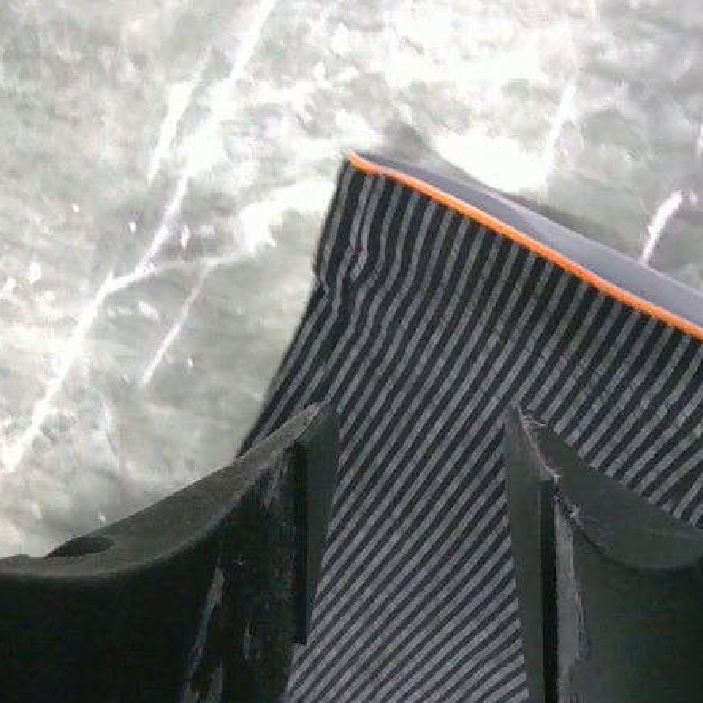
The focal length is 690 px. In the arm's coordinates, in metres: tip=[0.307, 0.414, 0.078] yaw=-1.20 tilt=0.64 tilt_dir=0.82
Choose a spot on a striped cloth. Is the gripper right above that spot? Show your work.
Striped cloth: at (456, 330)
Going straight down, the gripper lands at: (494, 337)
Gap right in the image ≈ -0.011 m
Gap up in the image ≈ 0.001 m
Image right, in the arm's axes = (cos(yaw), sin(yaw)) = (cos(-1.20), sin(-1.20)) = (0.362, -0.932)
Image up, in the arm's axes = (-sin(yaw), cos(yaw)) = (0.932, 0.362)
Move = gap right · image right + gap up · image up = -0.011 · (0.362, -0.932) + 0.001 · (0.932, 0.362) = (-0.003, 0.011) m
New position = tip + move = (0.307, 0.414) + (-0.003, 0.011) = (0.304, 0.425) m
Length of the move = √((-0.003)² + 0.011²) = 0.011 m
Lined up (within 0.02 m)? 0.011 < 0.02, so yes
